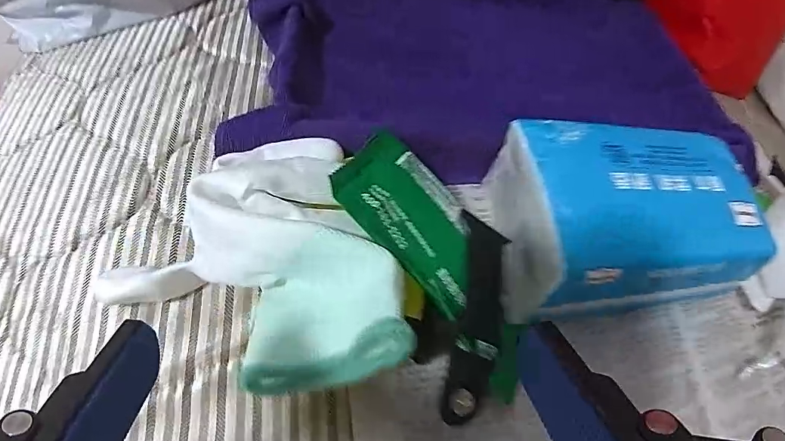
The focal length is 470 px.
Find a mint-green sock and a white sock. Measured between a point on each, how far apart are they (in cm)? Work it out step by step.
Mint-green sock: pixel (325, 329), depth ≈ 15.0 cm
White sock: pixel (264, 216), depth ≈ 17.2 cm
Offset across the image ≈ 4.3 cm
Depth offset = 17.2 - 15.0 = 2.2 cm
Distance = sqrt(offset across the image^2 + depth offset^2) = sqrt(4.3^2 + 2.2^2) = 4.8 cm
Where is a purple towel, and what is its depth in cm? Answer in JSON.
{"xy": [461, 50], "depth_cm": 32.7}
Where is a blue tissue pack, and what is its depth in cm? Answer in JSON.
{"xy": [635, 201], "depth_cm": 17.7}
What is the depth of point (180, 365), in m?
0.191
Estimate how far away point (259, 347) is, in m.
0.159
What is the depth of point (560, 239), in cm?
16.8
